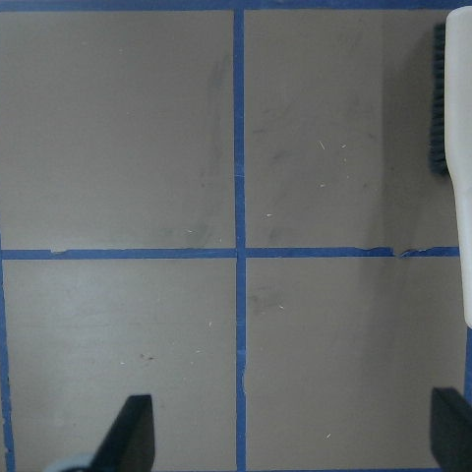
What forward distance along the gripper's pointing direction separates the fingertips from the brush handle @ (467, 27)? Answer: 0.248 meters more.
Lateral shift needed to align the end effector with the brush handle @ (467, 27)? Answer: 0.165 meters to the right, approximately.
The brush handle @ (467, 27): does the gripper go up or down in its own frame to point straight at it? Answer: Go up.
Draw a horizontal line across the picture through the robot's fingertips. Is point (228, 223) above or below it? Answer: In the picture, point (228, 223) is above the robot's fingertips.
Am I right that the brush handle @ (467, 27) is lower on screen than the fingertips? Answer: No.
